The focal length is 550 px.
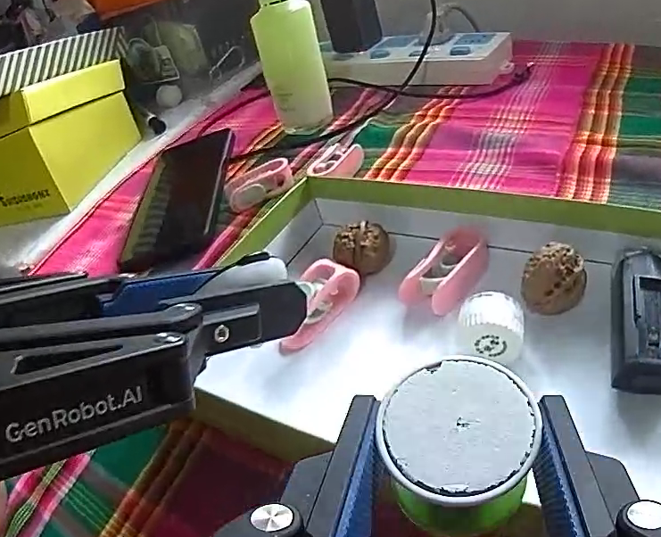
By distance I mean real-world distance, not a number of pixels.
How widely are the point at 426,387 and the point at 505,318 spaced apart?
102 millimetres

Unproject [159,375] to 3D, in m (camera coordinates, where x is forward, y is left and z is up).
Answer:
(0.118, 0.039, -0.023)

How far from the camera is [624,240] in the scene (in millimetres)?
224

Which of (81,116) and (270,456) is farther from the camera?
(81,116)

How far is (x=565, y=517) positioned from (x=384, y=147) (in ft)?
1.12

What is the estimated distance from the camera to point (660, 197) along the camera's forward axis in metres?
0.27

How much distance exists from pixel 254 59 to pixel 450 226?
51.9 cm

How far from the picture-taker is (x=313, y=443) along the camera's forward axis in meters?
0.18

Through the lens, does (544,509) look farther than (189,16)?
No

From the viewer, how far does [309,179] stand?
314mm

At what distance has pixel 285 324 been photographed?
181mm

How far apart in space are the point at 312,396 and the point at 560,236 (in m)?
0.14

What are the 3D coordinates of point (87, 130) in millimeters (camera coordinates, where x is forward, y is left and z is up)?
(512, 253, 137)

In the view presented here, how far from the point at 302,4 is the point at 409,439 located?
1.260 feet

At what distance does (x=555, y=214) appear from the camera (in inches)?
9.37

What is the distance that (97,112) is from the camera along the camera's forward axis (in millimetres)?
524

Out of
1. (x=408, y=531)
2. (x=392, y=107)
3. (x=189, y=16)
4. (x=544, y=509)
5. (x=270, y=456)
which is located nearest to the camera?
(x=544, y=509)

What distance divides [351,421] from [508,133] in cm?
30.6

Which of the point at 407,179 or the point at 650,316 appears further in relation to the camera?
the point at 407,179

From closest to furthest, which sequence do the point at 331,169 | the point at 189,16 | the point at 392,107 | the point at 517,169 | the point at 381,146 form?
1. the point at 517,169
2. the point at 331,169
3. the point at 381,146
4. the point at 392,107
5. the point at 189,16

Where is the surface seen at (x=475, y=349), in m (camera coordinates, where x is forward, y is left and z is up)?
(0.211, -0.057, -0.032)

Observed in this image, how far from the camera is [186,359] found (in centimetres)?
12.4

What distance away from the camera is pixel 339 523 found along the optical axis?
0.08 meters
